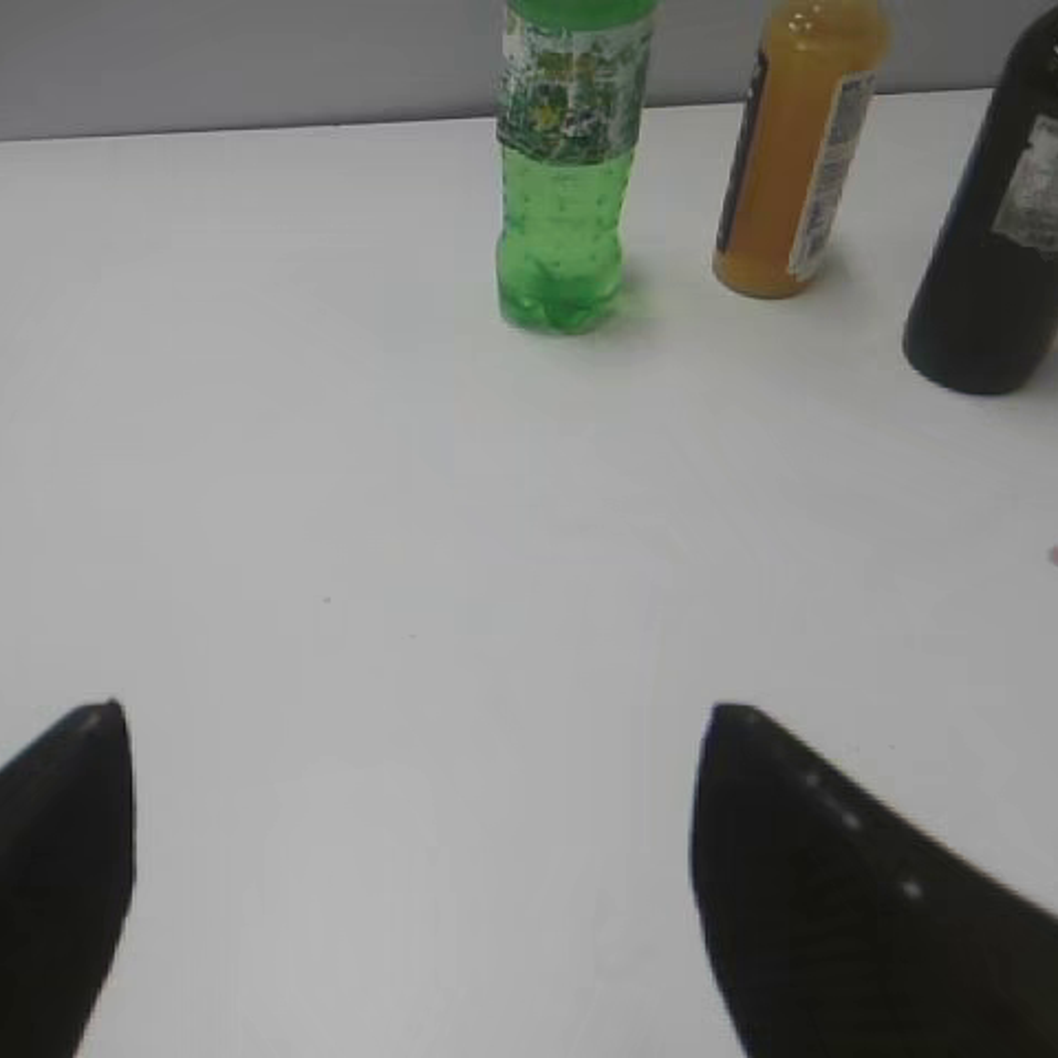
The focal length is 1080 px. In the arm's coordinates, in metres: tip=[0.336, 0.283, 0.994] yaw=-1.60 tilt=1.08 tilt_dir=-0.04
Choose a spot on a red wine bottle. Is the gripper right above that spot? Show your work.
Red wine bottle: at (1008, 270)
Spot straight below the gripper: below the image
Offset right in the image ≈ 0.243 m
Offset up in the image ≈ 0.300 m
Image right, in the arm's axes = (cos(yaw), sin(yaw)) = (cos(-1.60), sin(-1.60)) = (-0.029, -1.000)
Image up, in the arm's axes = (-sin(yaw), cos(yaw)) = (1.000, -0.029)
Move = offset right * image right + offset up * image up = 0.243 * (-0.029, -1.000) + 0.300 * (1.000, -0.029) = (0.293, -0.252) m
New position = tip + move = (0.336, 0.283) + (0.293, -0.252) = (0.629, 0.031) m
Distance to move = sqrt(0.293^2 + (-0.252)^2) = 0.386 m
Lined up (within 0.02 m)? 0.386 >= 0.02, so no
